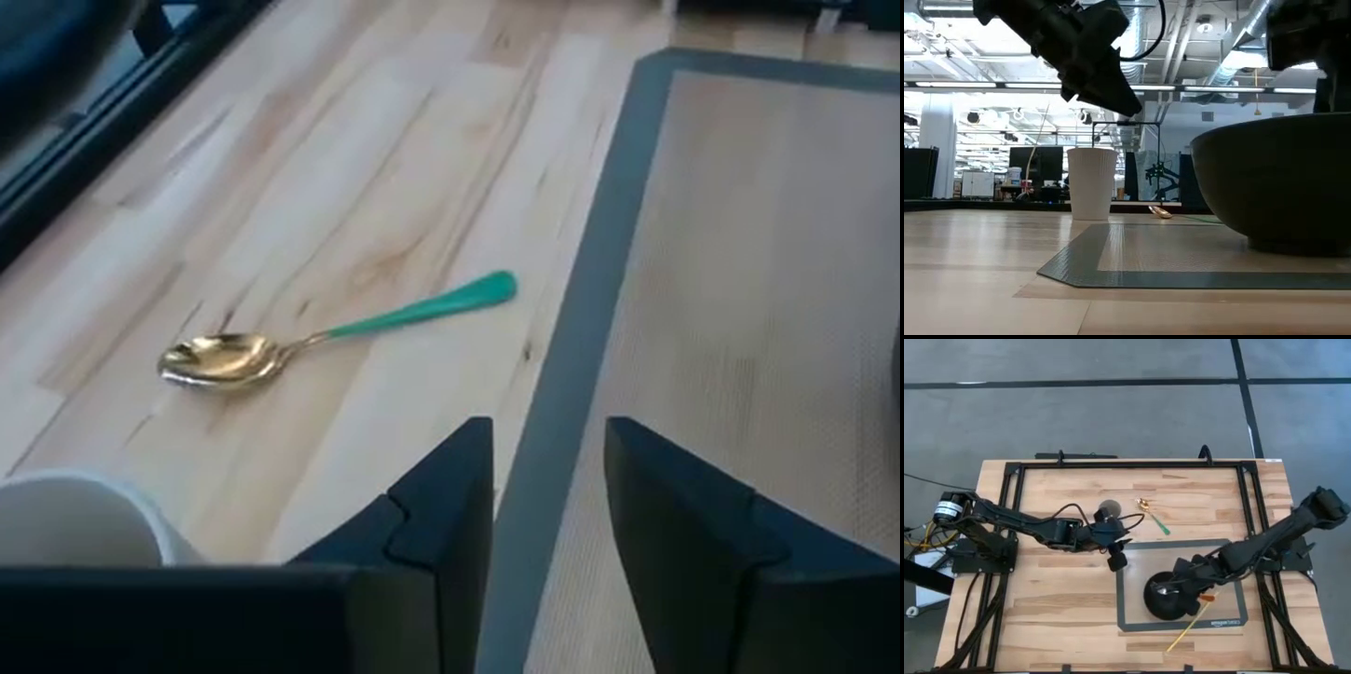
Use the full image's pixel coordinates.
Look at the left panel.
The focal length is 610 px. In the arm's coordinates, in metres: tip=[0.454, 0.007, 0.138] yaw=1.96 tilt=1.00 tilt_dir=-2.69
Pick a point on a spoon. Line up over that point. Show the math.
Spoon: pixel (330, 338)
Where the gripper would land: (566, 626)
Offset right in the image: about -0.107 m
Offset up in the image: about 0.131 m
Image right, in the arm's axes = (cos(yaw), sin(yaw)) = (cos(1.96), sin(1.96)) = (-0.379, 0.925)
Image up, in the arm's axes = (-sin(yaw), cos(yaw)) = (-0.925, -0.379)
Move = offset right * image right + offset up * image up = -0.107 * (-0.379, 0.925) + 0.131 * (-0.925, -0.379) = (-0.081, -0.149) m
Target = tip + move = (0.454, 0.007) + (-0.081, -0.149) = (0.373, -0.142) m
Length of the move = sqrt((-0.081)^2 + (-0.149)^2) = 0.170 m
Lined up before moving (within 0.02 m)? 0.170 >= 0.02, so no
